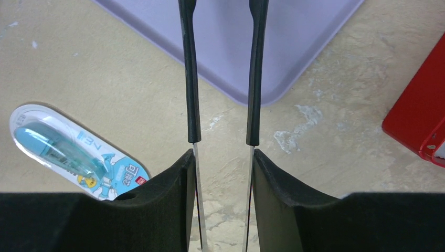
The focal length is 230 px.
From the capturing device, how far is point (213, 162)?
0.265m

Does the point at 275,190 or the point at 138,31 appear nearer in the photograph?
the point at 275,190

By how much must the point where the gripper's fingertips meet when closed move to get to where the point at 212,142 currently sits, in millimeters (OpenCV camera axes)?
(-15, -1, 105)

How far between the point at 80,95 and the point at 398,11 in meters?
0.313

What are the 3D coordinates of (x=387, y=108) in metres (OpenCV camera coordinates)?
(0.168, -0.023, 0.236)

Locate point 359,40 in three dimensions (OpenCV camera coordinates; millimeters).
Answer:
(124, -83, 210)

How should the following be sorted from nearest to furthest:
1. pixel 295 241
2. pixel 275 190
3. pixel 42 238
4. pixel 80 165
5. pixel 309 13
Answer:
pixel 42 238 < pixel 295 241 < pixel 275 190 < pixel 309 13 < pixel 80 165

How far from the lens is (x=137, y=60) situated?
8.62 inches

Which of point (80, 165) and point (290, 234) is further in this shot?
point (80, 165)

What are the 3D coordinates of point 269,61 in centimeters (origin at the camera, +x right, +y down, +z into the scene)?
(4.0, -6.5, 21.5)

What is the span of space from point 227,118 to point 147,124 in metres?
0.086

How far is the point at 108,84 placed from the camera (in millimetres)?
229

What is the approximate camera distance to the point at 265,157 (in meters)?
0.124

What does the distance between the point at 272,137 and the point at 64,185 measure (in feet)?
0.861

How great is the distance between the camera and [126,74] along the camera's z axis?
0.224 meters

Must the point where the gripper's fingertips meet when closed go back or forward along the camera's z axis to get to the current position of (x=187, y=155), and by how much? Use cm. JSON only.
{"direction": "back", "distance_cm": 2.3}

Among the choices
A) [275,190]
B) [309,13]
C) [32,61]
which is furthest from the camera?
[32,61]

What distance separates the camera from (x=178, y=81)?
0.745 feet

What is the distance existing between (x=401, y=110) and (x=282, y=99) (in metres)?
0.117

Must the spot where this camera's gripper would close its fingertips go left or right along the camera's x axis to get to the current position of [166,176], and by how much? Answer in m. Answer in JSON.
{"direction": "left", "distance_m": 0.024}

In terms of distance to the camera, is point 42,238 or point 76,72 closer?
point 42,238

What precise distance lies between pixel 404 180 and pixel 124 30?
35.3cm

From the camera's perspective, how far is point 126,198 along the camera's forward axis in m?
0.071

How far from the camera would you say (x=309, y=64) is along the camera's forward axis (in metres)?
0.205

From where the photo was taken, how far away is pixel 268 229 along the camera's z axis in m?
0.087

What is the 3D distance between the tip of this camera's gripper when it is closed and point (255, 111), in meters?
0.038

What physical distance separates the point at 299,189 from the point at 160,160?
211 millimetres
